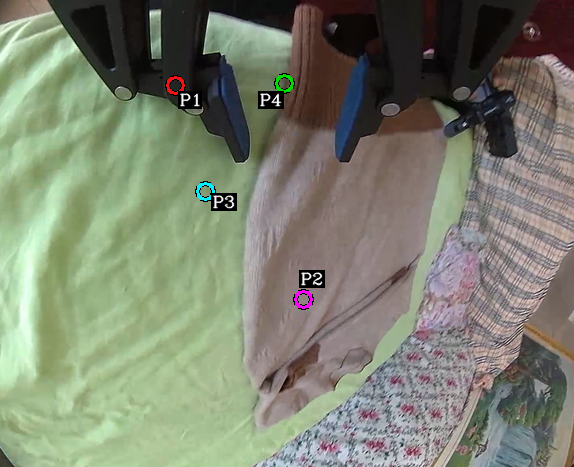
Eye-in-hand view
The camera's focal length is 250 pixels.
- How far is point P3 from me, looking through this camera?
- About 117mm.
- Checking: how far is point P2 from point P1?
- About 215mm.
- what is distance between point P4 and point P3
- About 73mm.
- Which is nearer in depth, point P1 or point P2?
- Point P1.
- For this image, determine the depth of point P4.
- About 119mm.
